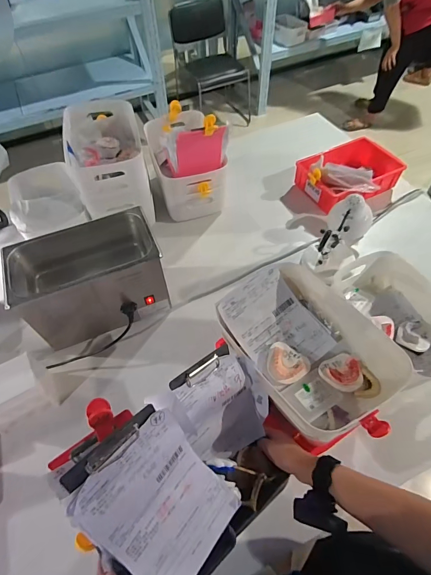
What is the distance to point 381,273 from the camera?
91.5 cm

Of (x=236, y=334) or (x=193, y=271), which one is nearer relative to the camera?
(x=236, y=334)

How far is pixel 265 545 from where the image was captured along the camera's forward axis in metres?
0.60

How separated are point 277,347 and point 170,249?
24.69 inches

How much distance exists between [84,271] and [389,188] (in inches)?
41.65

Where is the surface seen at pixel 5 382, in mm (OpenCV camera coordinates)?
(-506, 230, 775)

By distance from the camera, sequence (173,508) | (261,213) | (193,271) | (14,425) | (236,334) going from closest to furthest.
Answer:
(173,508) < (236,334) < (14,425) < (193,271) < (261,213)

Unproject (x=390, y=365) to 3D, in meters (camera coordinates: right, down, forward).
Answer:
(0.314, 0.140, 0.602)

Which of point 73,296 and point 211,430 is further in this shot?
point 73,296

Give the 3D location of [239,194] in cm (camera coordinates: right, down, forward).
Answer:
(8.4, -32.8, 119.1)

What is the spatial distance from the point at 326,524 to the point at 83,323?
0.71 metres

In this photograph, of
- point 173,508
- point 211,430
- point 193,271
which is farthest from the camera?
point 193,271

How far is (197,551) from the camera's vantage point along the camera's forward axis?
422 millimetres

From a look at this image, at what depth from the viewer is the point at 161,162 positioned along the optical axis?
3.672ft

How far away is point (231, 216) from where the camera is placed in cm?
115.0

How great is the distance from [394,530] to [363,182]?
931mm

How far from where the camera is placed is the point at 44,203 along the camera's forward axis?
36.35 inches

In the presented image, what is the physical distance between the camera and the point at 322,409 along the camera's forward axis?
0.60 metres

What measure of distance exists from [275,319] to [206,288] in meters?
0.33

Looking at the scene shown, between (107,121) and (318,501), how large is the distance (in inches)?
45.04

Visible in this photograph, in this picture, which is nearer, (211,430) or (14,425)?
(211,430)

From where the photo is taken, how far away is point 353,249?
1049 millimetres

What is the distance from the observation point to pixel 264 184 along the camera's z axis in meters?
1.17
